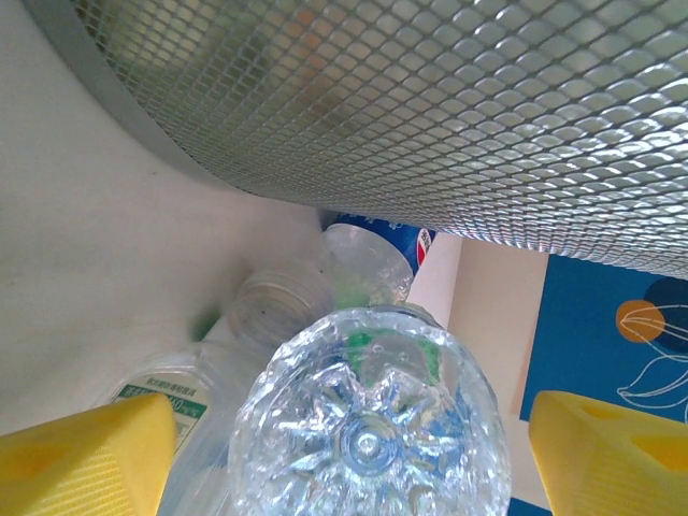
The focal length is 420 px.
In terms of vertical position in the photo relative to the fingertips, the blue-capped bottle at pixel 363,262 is further up.
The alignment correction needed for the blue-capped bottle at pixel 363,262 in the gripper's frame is 1 centimeter right and 2 centimeters down.
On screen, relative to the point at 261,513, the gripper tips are higher.
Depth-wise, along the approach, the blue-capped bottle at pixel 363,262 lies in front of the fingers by 12 centimeters.
